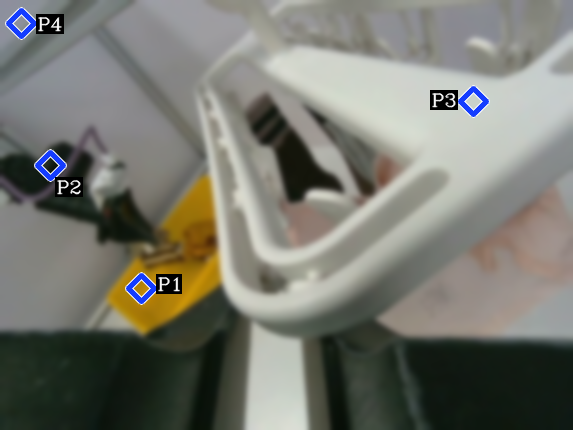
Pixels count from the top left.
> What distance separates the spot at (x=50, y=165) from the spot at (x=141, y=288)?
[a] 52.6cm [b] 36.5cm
[b] 36.5cm
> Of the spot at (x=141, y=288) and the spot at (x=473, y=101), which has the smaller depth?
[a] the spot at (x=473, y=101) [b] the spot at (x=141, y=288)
[a] the spot at (x=473, y=101)
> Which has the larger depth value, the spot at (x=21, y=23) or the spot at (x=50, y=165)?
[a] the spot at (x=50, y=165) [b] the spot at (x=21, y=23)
[b] the spot at (x=21, y=23)
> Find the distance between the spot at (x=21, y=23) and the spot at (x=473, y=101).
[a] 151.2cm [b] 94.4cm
[b] 94.4cm
